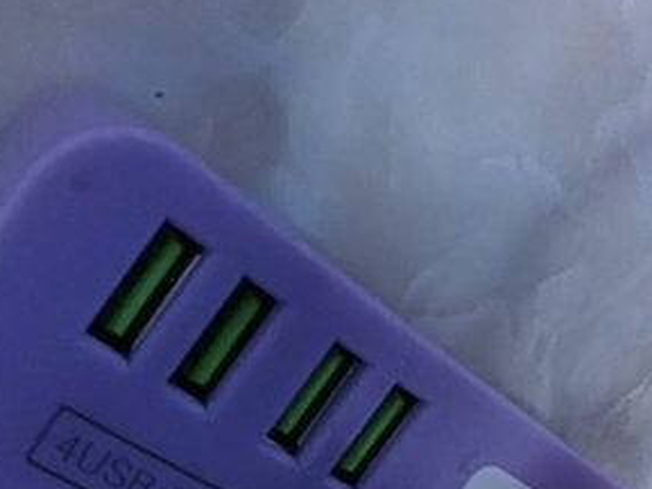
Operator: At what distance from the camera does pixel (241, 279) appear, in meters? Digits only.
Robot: 0.08
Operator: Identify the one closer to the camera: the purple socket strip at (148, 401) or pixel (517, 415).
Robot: purple socket strip at (148, 401)
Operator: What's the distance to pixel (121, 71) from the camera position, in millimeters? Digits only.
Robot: 97
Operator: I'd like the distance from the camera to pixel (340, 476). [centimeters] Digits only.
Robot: 9
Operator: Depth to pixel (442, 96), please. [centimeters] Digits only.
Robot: 12
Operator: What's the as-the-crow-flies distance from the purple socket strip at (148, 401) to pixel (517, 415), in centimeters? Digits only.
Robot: 5
